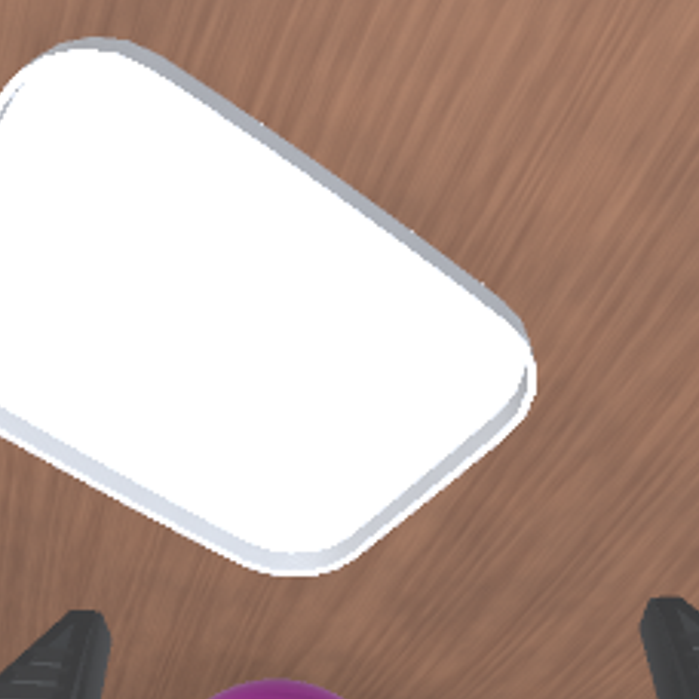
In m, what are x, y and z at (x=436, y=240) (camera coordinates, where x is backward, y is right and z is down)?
(-0.308, 0.031, -0.039)

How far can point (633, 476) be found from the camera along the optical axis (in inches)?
14.68

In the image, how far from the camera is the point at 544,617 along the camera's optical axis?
1.427ft

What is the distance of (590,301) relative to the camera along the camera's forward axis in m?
0.32

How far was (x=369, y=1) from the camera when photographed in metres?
0.26

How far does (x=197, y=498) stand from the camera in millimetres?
385

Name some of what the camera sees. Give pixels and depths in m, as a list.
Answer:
- tray (203,317): 0.327 m

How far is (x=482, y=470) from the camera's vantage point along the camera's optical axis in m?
0.37

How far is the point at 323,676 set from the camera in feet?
1.55

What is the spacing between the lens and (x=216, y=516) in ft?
1.28
